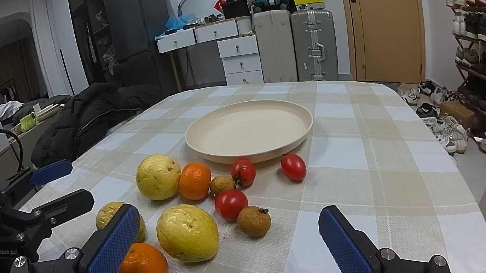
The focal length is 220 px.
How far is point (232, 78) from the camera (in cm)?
198.7
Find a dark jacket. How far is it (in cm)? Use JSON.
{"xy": [98, 108], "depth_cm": 76.5}
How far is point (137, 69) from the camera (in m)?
2.14
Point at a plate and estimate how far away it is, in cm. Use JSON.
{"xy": [259, 130], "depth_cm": 35.5}
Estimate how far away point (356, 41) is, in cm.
177.4
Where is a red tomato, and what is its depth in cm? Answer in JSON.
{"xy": [230, 202], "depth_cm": 19.4}
